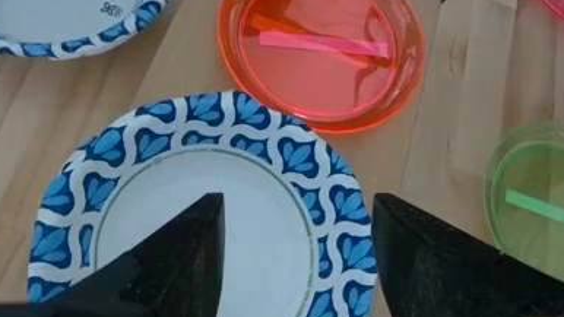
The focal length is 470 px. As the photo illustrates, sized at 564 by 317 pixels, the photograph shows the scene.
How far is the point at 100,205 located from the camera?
0.259m

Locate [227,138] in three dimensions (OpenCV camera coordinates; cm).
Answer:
(-3.3, -1.2, 28.1)

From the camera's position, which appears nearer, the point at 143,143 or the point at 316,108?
the point at 143,143

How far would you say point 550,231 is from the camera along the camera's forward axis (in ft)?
1.340

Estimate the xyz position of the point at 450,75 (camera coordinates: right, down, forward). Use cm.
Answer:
(15.4, -7.6, 43.4)

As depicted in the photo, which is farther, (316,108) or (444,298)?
(316,108)

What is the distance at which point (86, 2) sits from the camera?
1.224ft

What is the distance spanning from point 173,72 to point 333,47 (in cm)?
12.2

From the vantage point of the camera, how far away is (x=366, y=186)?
1.094ft

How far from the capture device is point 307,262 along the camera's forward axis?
29.0 centimetres

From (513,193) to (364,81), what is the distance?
17.1 centimetres

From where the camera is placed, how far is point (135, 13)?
331mm

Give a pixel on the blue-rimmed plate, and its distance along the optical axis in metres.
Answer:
(263, 246), 0.288 metres

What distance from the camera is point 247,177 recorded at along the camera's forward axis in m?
0.291

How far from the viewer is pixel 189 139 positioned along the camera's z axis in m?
0.278

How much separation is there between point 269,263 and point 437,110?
0.223 meters

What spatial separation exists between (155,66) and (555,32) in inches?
15.68

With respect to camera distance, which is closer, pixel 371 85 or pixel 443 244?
pixel 443 244
